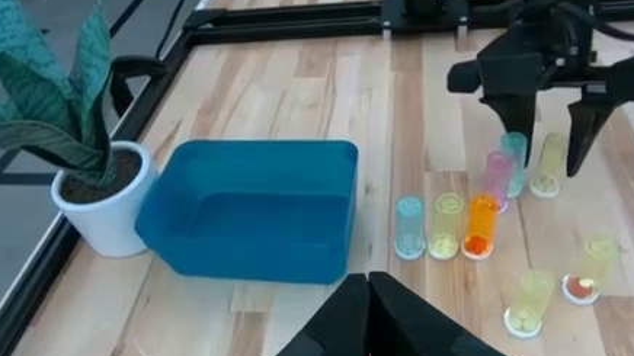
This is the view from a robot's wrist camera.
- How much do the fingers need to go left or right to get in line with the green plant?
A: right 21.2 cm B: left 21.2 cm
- B
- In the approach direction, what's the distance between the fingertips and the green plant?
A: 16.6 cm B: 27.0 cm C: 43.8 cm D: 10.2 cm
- B
